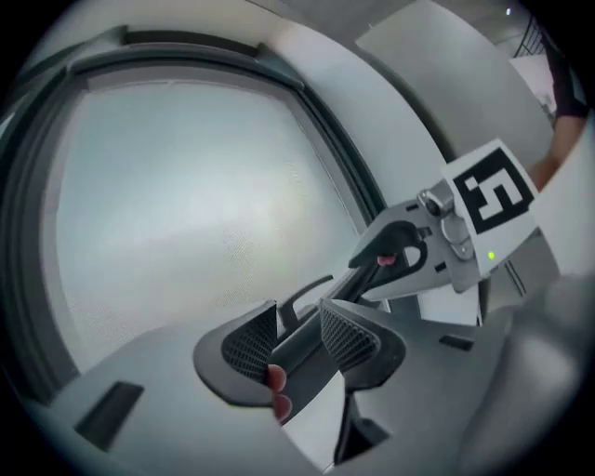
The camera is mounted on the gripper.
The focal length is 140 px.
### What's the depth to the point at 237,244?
23.3 cm

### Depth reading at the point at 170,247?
16.8 cm

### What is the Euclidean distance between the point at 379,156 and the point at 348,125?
18.1 cm

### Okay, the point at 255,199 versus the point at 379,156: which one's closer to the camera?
the point at 255,199

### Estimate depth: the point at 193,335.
15.1 cm

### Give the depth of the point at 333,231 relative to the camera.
40.6 cm

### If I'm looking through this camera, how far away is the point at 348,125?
45.2 cm

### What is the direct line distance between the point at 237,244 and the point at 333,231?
27.3 cm

